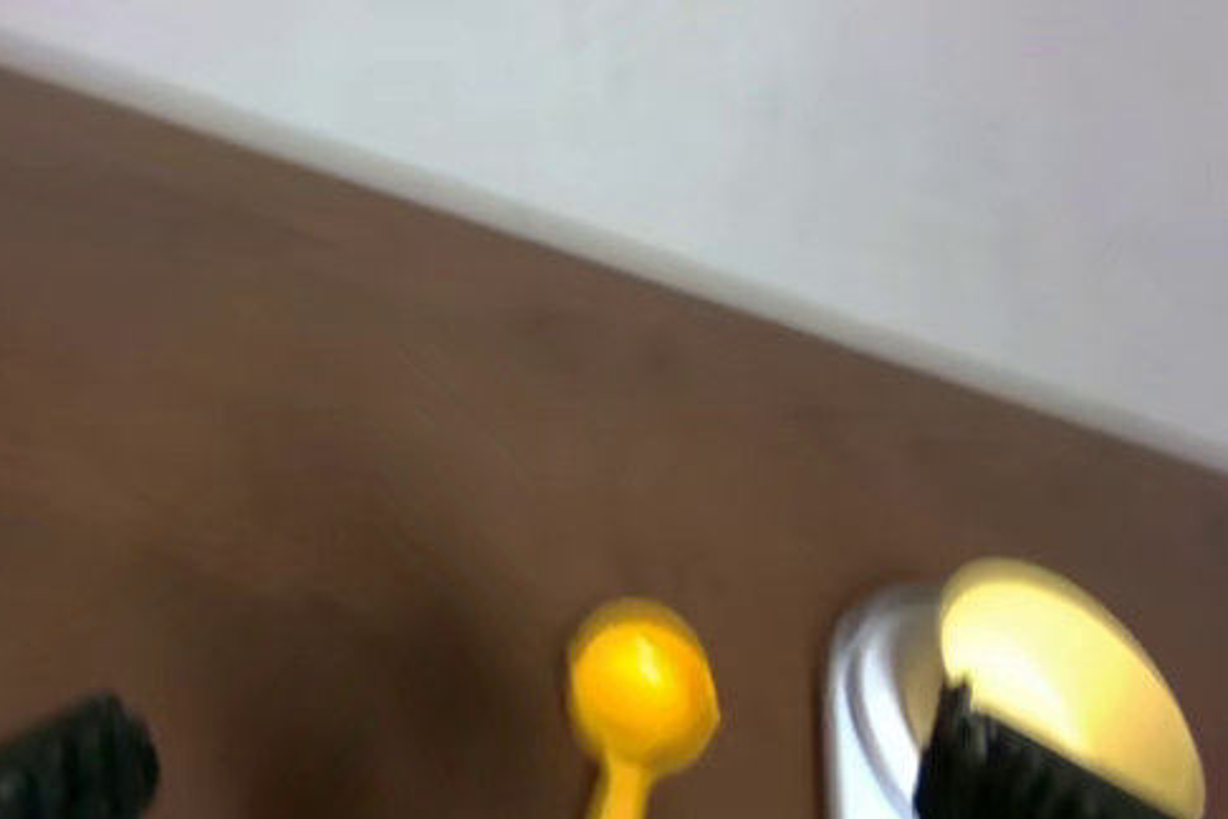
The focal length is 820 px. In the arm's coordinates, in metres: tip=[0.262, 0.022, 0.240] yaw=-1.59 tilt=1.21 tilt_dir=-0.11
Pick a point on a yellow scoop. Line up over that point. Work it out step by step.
Yellow scoop: pixel (645, 711)
Going straight down, the gripper lands: below the picture
Gap right in the picture ≈ 0.116 m
Gap up in the picture ≈ 0.132 m
Picture right, in the arm's axes = (cos(yaw), sin(yaw)) = (cos(-1.59), sin(-1.59)) = (-0.019, -1.000)
Picture up, in the arm's axes = (-sin(yaw), cos(yaw)) = (1.000, -0.019)
Move = gap right × picture right + gap up × picture up = 0.116 × (-0.019, -1.000) + 0.132 × (1.000, -0.019) = (0.130, -0.119) m
Target = tip + move = (0.262, 0.022) + (0.130, -0.119) = (0.392, -0.097) m
Length of the move = √(0.130² + (-0.119)²) = 0.176 m
Lined up before the move (within 0.02 m)? 0.176 ≥ 0.02, so no
